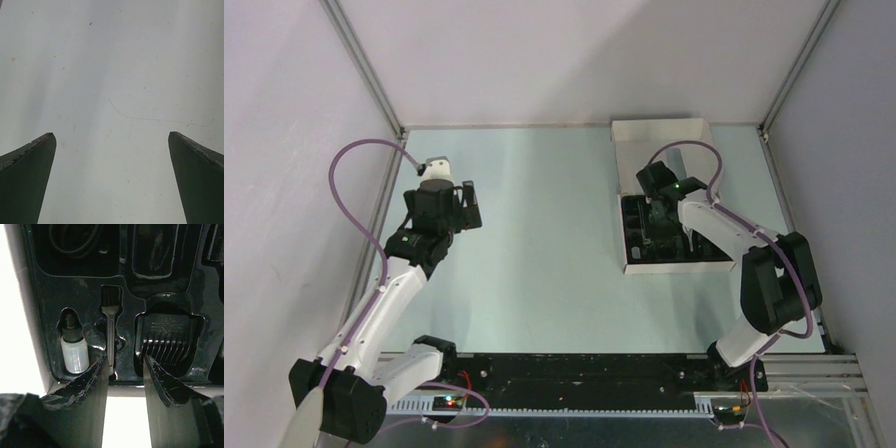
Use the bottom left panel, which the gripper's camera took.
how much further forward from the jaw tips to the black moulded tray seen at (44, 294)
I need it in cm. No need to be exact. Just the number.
3
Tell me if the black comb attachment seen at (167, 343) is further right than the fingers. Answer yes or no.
yes
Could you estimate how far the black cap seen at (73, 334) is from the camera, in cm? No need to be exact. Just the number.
15
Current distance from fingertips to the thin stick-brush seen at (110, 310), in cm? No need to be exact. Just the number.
4
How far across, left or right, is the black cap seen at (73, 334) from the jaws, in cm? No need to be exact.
left 4
